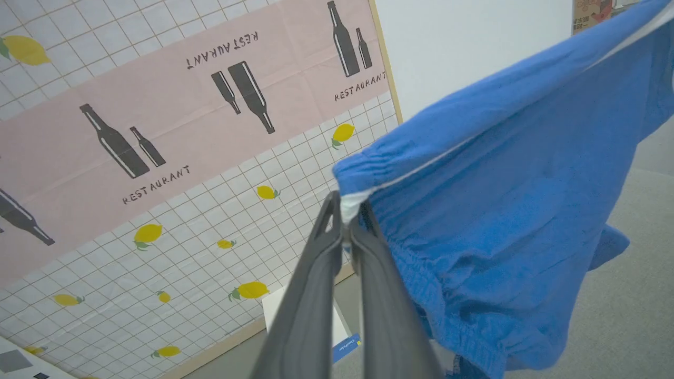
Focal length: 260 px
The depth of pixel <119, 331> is 709 millimeters.
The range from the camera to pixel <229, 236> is 733 millimeters.
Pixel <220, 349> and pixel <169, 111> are 818 millimeters apart.
